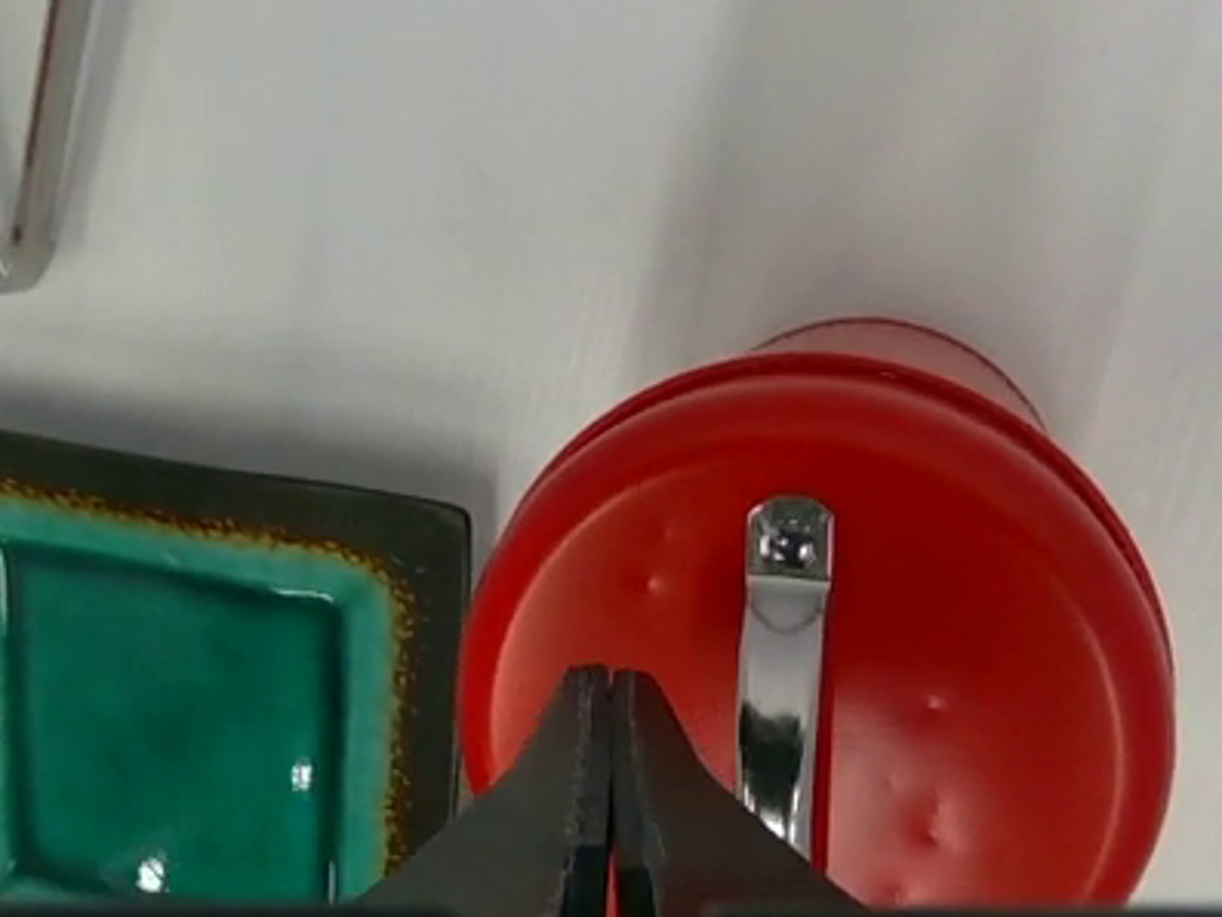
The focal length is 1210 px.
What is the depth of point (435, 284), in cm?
33.8
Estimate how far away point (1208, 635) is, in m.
0.308
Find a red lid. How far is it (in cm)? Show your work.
Pixel: (998, 669)
Opposite edges: (512, 526), (1172, 715)
Apparent span = √((1172 - 512)² + (715 - 526)²) = 687 px
True span ≈ 9.5 cm
Distance = focal length · true span / apparent span = 1210 · 9.5 / 687 = 16.7 cm
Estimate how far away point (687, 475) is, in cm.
16.6
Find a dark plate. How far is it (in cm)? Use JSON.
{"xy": [152, 675], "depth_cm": 38.0}
